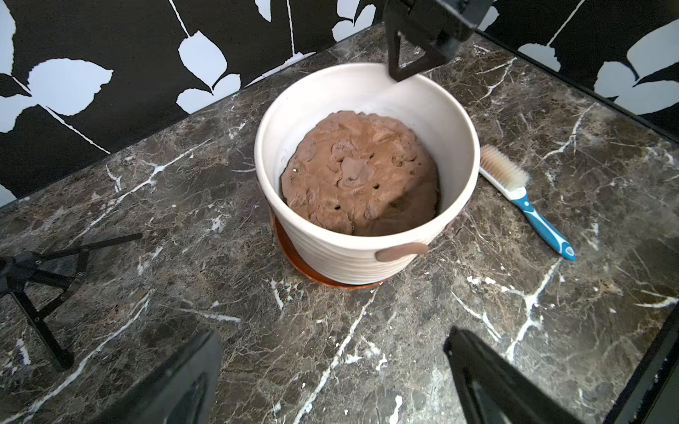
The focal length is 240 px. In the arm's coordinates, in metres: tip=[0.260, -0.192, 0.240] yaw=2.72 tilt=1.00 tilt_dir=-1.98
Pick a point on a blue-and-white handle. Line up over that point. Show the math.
Blue-and-white handle: pixel (545, 228)
Spot straight below the gripper: (338, 349)
Error right in the image ≈ 0.300 m
Error up in the image ≈ 0.139 m
Image right, in the arm's axes = (cos(yaw), sin(yaw)) = (cos(2.72), sin(2.72)) = (-0.912, 0.409)
Image up, in the arm's axes = (-sin(yaw), cos(yaw)) = (-0.409, -0.912)
Move = error right · image right + error up · image up = 0.300 · (-0.912, 0.409) + 0.139 · (-0.409, -0.912) = (-0.330, -0.004) m
New position = tip + move = (0.260, -0.192) + (-0.330, -0.004) = (-0.070, -0.196) m
Length of the move = √((-0.330)² + (-0.004)²) = 0.330 m
Lined up before moving (within 0.02 m)? 0.330 ≥ 0.02, so no
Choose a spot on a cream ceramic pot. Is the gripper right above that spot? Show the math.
Cream ceramic pot: pixel (357, 87)
Spot straight below the gripper: (338, 349)
Error right in the image ≈ 0.027 m
Error up in the image ≈ 0.249 m
Image right, in the arm's axes = (cos(yaw), sin(yaw)) = (cos(2.72), sin(2.72)) = (-0.912, 0.409)
Image up, in the arm's axes = (-sin(yaw), cos(yaw)) = (-0.409, -0.912)
Move = error right · image right + error up · image up = 0.027 · (-0.912, 0.409) + 0.249 · (-0.409, -0.912) = (-0.126, -0.216) m
New position = tip + move = (0.260, -0.192) + (-0.126, -0.216) = (0.134, -0.408) m
Length of the move = √((-0.126)² + (-0.216)²) = 0.250 m
Lined up (within 0.02 m)? 0.250 ≥ 0.02, so no
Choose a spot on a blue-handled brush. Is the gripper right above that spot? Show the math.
Blue-handled brush: pixel (500, 171)
Spot straight below the gripper: (338, 349)
Error right in the image ≈ 0.254 m
Error up in the image ≈ 0.221 m
Image right, in the arm's axes = (cos(yaw), sin(yaw)) = (cos(2.72), sin(2.72)) = (-0.912, 0.409)
Image up, in the arm's axes = (-sin(yaw), cos(yaw)) = (-0.409, -0.912)
Move = error right · image right + error up · image up = 0.254 · (-0.912, 0.409) + 0.221 · (-0.409, -0.912) = (-0.322, -0.098) m
New position = tip + move = (0.260, -0.192) + (-0.322, -0.098) = (-0.062, -0.290) m
Length of the move = √((-0.322)² + (-0.098)²) = 0.337 m
Lined up (within 0.02 m)? 0.337 ≥ 0.02, so no
